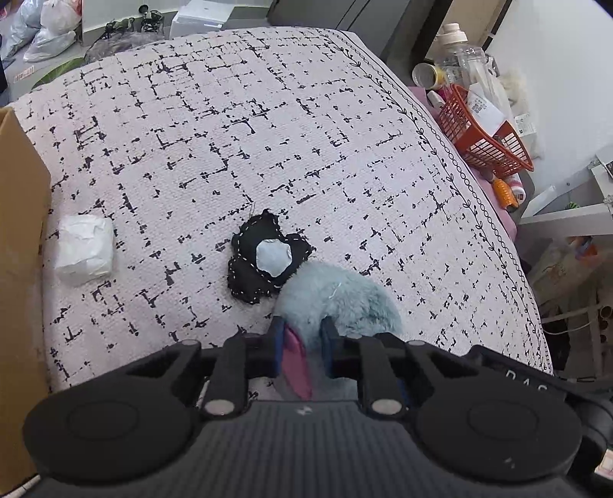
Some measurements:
The estimated distance from the point at <137, 107> to the orange basket at <482, 136> is 17.2 in.
The estimated distance from the point at <90, 282> to the point at <346, 179> is 9.0 in.
The estimated distance from the point at <426, 183> to the point at <508, 273> is 7.0 in.
The estimated distance from the point at <145, 262> to the point at <171, 367> is 4.8 in.
Depth-wise, of the orange basket at <482, 136> and the point at <145, 262>, the nearer is the point at <145, 262>.
The point at <171, 367> is at a depth of 2.9 in.
When the point at <90, 282> and the point at <137, 107> are compared by distance to the camera, the closer is the point at <90, 282>.
The photo places the point at <426, 183> at a depth of 11.8 in.
